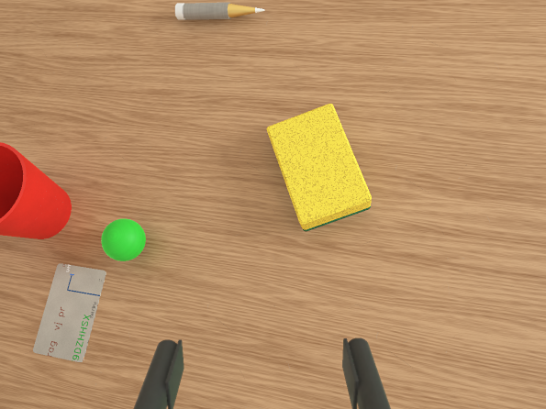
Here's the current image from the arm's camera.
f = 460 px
Estimate how far the ball @ (123, 239) lies from the sponge @ (319, 168) in the physical scene.
The distance is about 18.6 cm.
what depth is the cup @ (3, 188) at
About 45.2 cm from the camera.
please estimate depth for the sponge @ (319, 168)
About 40.6 cm from the camera.
distance from camera to point (191, 125)?
That's 47.5 cm.
Looking at this photo, what's the depth of the marker @ (212, 11)?
It's 49.4 cm away.
What distance is there between point (322, 62) and the cup @ (3, 188)?
The distance is about 34.2 cm.
For my depth test, please say which of the ball @ (123, 239) and point (118, 18) is the farther object.
Point (118, 18), it's more distant.
depth check: point (296, 365) beyond point (100, 215)?
Nope.
